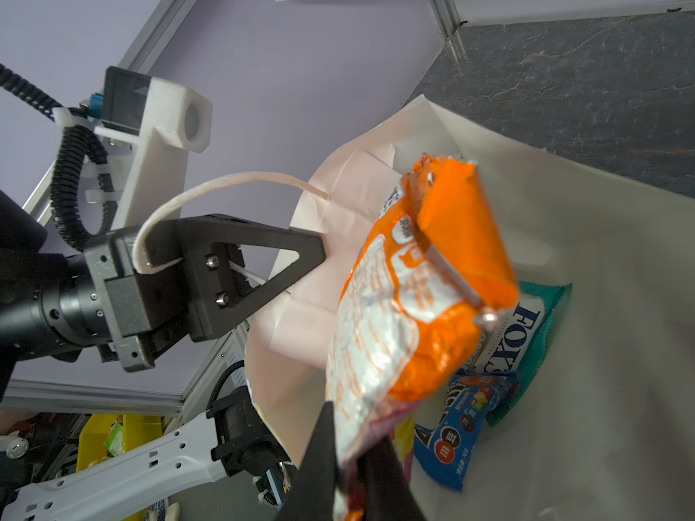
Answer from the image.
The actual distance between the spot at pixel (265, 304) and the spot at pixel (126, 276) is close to 7.6 cm.
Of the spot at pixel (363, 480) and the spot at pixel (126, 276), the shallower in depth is the spot at pixel (363, 480).
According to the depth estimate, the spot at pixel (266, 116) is 52.0 cm from the camera.
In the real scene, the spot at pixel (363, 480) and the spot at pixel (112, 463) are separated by 41.9 cm, point to point.
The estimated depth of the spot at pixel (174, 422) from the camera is 68.0 cm.
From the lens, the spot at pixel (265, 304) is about 19.1 cm away.
